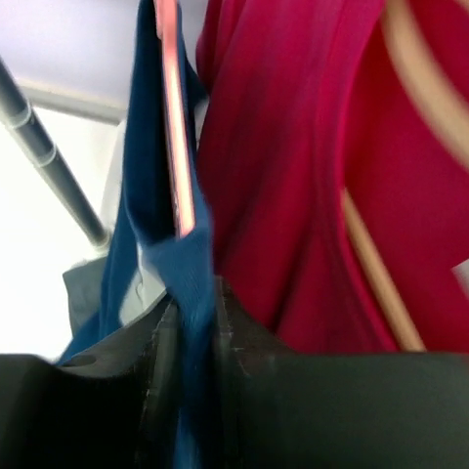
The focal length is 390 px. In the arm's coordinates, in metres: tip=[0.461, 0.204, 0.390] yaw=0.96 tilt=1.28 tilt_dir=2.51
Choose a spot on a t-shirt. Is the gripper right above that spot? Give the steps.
T-shirt: pixel (311, 117)
Spot straight below the gripper: (200, 287)
Error right in the image ≈ 0.048 m
Error up in the image ≈ 0.073 m
Image right, in the arm's axes = (cos(yaw), sin(yaw)) = (cos(0.96), sin(0.96)) = (0.574, 0.819)
Image up, in the arm's axes = (-sin(yaw), cos(yaw)) = (-0.819, 0.574)
Move = error right * image right + error up * image up = 0.048 * (0.574, 0.819) + 0.073 * (-0.819, 0.574) = (-0.032, 0.081) m
Goal = tip + move = (0.461, 0.204) + (-0.032, 0.081) = (0.429, 0.285) m
Length of the move = sqrt((-0.032)^2 + 0.081^2) = 0.087 m
Lined up (within 0.02 m)? 0.087 >= 0.02, so no
